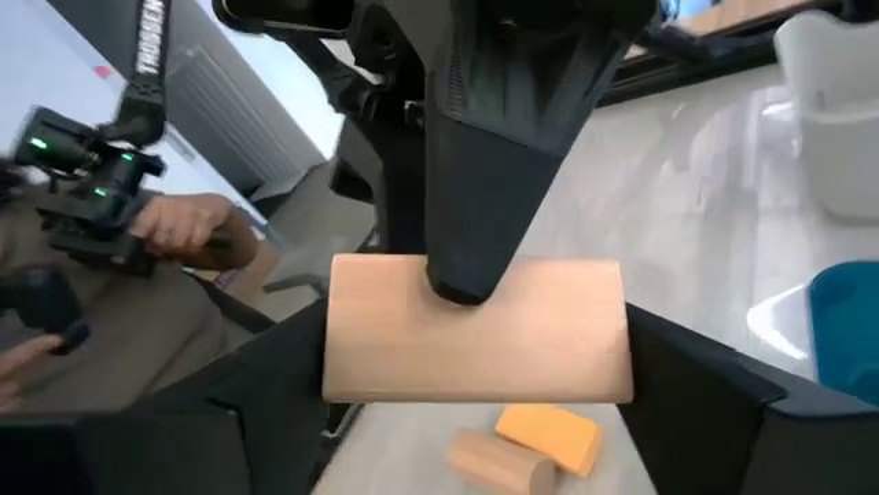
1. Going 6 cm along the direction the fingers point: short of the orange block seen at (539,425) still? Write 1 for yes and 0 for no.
1
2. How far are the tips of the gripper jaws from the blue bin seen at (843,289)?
18.8 cm
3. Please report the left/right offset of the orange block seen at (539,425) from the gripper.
5.2 cm to the right
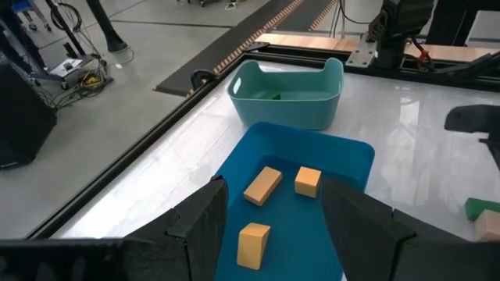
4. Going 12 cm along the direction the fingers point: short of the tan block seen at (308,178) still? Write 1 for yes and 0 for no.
1
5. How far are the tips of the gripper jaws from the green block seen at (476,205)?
34.2 cm
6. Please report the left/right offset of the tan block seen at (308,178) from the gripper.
6.9 cm to the right
